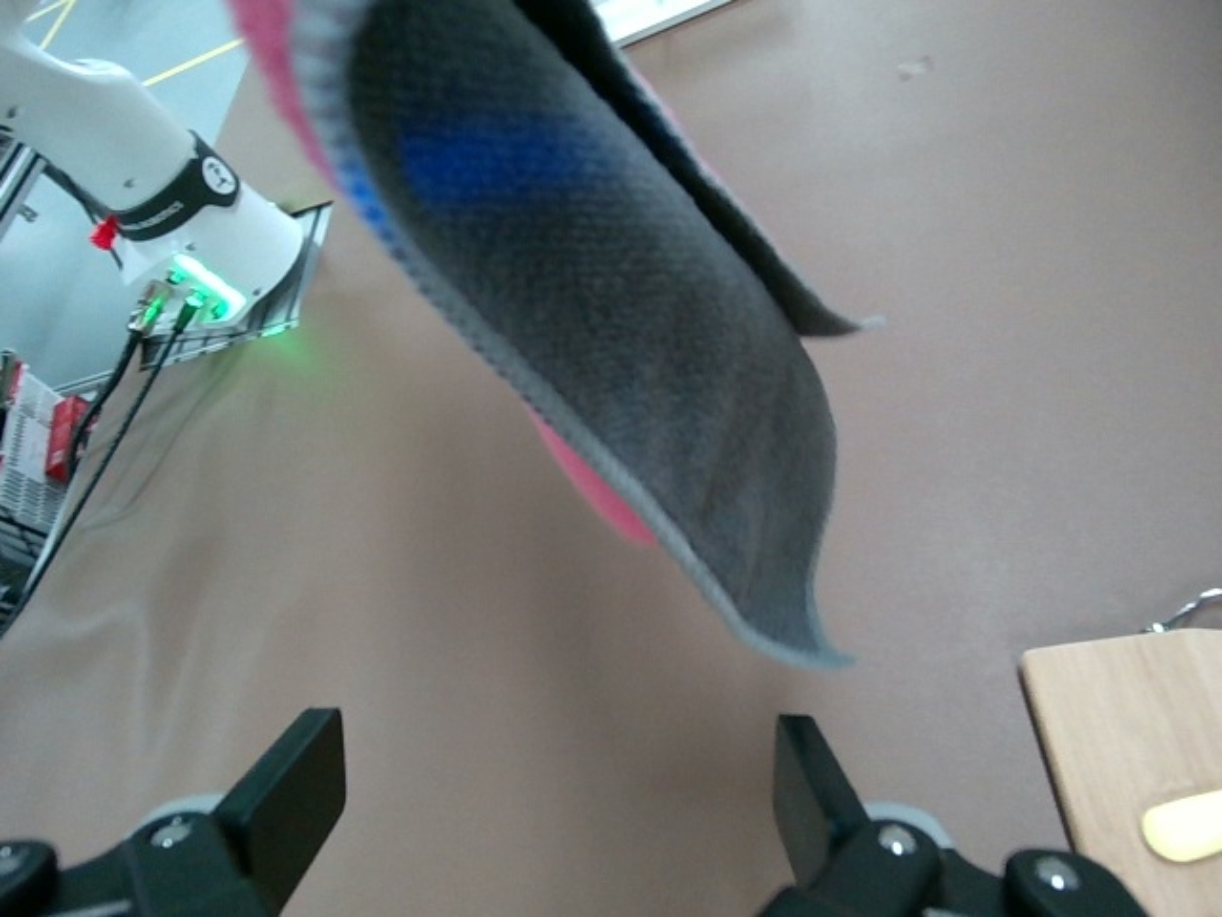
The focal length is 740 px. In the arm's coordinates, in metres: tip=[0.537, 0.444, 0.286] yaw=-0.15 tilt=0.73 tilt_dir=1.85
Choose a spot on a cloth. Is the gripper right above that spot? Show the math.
Cloth: pixel (493, 138)
Going straight down, the gripper lands at: (780, 823)
Error right in the picture ≈ 0.034 m (measured parallel to the ground, though from here the point appears left of the landing spot)
Error up in the picture ≈ 0.054 m
Picture right, in the arm's axes = (cos(yaw), sin(yaw)) = (cos(-0.15), sin(-0.15)) = (0.989, -0.149)
Picture up, in the arm's axes = (-sin(yaw), cos(yaw)) = (0.149, 0.989)
Move = error right × picture right + error up × picture up = 0.034 × (0.989, -0.149) + 0.054 × (0.149, 0.989) = (0.042, 0.048) m
Goal = tip + move = (0.537, 0.444) + (0.042, 0.048) = (0.579, 0.492) m
Distance to move = √(0.042² + 0.048²) = 0.064 m
Lined up (within 0.02 m)? 0.064 ≥ 0.02, so no
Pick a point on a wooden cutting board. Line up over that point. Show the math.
Wooden cutting board: pixel (1127, 711)
Going straight down, the gripper lands at: (780, 823)
Error right in the picture ≈ 0.175 m
Error up in the picture ≈ 0.040 m
Picture right, in the arm's axes = (cos(yaw), sin(yaw)) = (cos(-0.15), sin(-0.15)) = (0.989, -0.149)
Picture up, in the arm's axes = (-sin(yaw), cos(yaw)) = (0.149, 0.989)
Move = error right × picture right + error up × picture up = 0.175 × (0.989, -0.149) + 0.040 × (0.149, 0.989) = (0.179, 0.013) m
Goal = tip + move = (0.537, 0.444) + (0.179, 0.013) = (0.716, 0.457) m
Distance to move = √(0.179² + 0.013²) = 0.179 m
Lined up already (within 0.02 m)? 0.179 ≥ 0.02, so no
